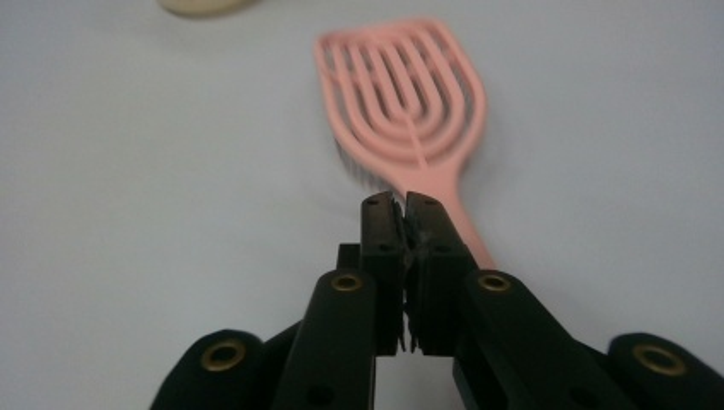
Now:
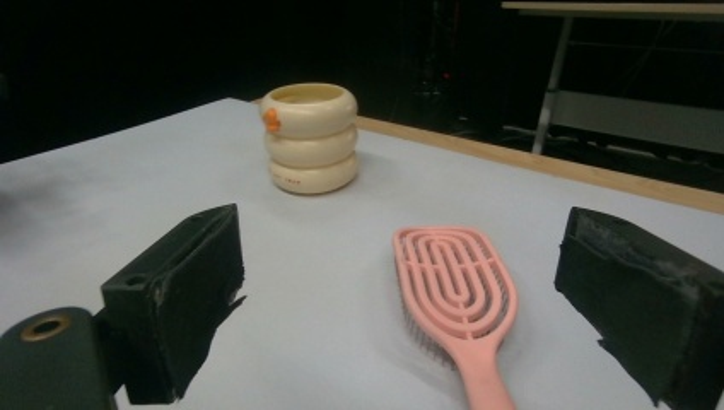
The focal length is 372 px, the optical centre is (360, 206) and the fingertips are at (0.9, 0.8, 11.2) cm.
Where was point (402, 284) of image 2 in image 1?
[328, 108]
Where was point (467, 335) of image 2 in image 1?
[418, 160]
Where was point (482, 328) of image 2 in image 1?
[439, 147]
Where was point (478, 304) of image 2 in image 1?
[433, 118]
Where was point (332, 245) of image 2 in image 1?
[244, 73]
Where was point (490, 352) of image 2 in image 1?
[451, 177]
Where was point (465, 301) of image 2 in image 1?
[415, 116]
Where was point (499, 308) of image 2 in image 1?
[461, 117]
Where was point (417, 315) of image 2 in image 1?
[349, 144]
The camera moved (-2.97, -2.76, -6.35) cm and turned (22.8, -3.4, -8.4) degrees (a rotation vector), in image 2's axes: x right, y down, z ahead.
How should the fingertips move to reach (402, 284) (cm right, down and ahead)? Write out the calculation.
In image 1: (328, 108)
Lens distortion: small
Corrected for the turn = (328, 108) rotated by (-22.8, 3.4, 8.4) degrees = (354, 256)
Parallax in x = 354 − 402 = -48 px
Pixels from centre = 354 − 360 = -6 px
Depth = (focal length × move right − pixels from centre × move ahead) / parallax = (372 × (-2.97) − (-6) × (-6.35)) / (-48) = (-1104.84 − 38.1) / (-48) = -1142.94 / (-48) = 23.8 cm
Right of the camera = (x − centre x) × depth / focal length = (402 − 360) × 23.8 / 372 = 2.7 cm
Down from the camera = (y − centre y) × depth / focal length = (284 − 206) × 23.8 / 372 = 5.0 cm
From the fingertips = (right, down, depth) − fingertips = (2.7, 5.0, 23.8) − (0.9, 0.8, 11.2) = (1.8, 4.2, 12.6) cm
Is that point where the fingertips would close? no
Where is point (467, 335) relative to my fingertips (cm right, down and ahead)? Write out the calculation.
In image 1: (418, 160)
Lens distortion: small
Corrected for the turn = (418, 160) rotated by (-22.8, 3.4, 8.4) degrees = (439, 322)
Parallax in x = 439 − 467 = -28 px
Pixels from centre = 439 − 360 = 79 px
Depth = (focal length × move right − pixels from centre × move ahead) / parallax = (372 × (-2.97) − 79 × (-6.35)) / (-28) = (-1104.84 − (-501.65)) / (-28) = -603.19 / (-28) = 21.5 cm
Right of the camera = (x − centre x) × depth / focal length = (467 − 360) × 21.5 / 372 = 6.2 cm
Down from the camera = (y − centre y) × depth / focal length = (335 − 206) × 21.5 / 372 = 7.5 cm
From the fingertips = (right, down, depth) − fingertips = (6.2, 7.5, 21.5) − (0.9, 0.8, 11.2) = (5.3, 6.7, 10.3) cm
Is that point where the fingertips would close? no
